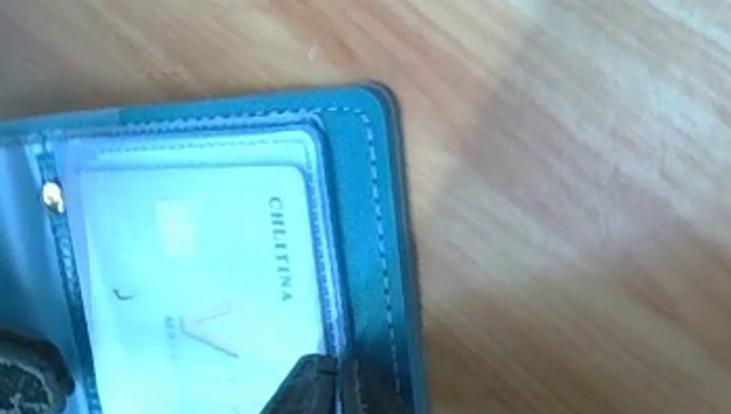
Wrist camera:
**Depth of the point at [548, 26] from the viewer, in centimetres? Return JSON.**
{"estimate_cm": 11.9}

**please estimate depth for the point at [198, 350]
(Unit: centimetres) Return JSON.**
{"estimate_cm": 16.3}

**which one closer to camera, the point at [23, 109] or the point at [417, 148]? Return JSON.**
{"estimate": "point at [417, 148]"}

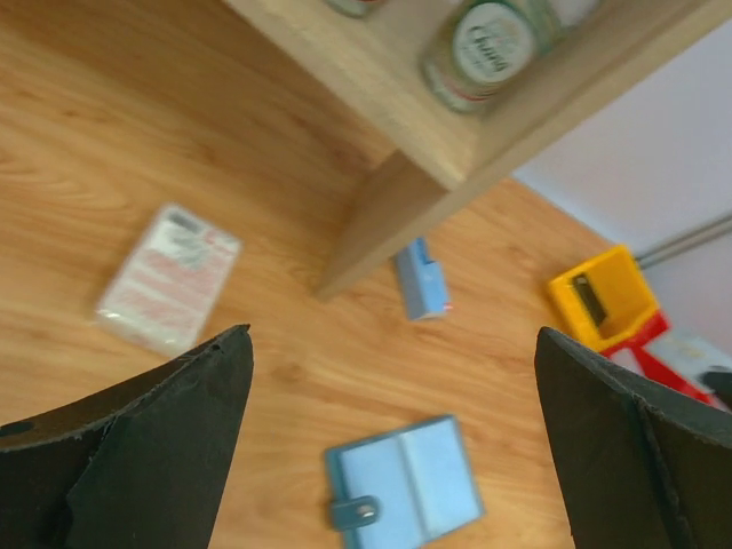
**Depth of the point at [54, 423] from the viewer, in centimetres? Return JSON.**
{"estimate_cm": 7.9}

**please estimate depth for the point at [666, 415]
(Unit: centimetres) Return JSON.**
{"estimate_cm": 8.0}

**which one closer to camera, the point at [245, 478] or the point at [176, 102]? Return JSON.**
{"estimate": "point at [245, 478]"}

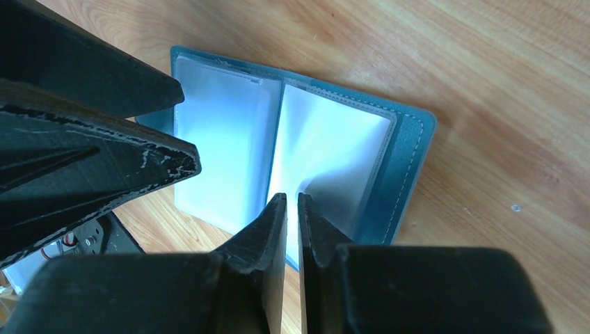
**Depth of the point at [86, 220] from the viewer, in centimetres? Return JSON.**
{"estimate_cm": 10.3}

**please estimate depth for the point at [99, 175]
(Unit: centimetres) Return JSON.**
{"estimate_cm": 10.0}

**which one closer to camera, the point at [445, 197] or the point at [215, 202]? Return JSON.**
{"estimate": "point at [445, 197]"}

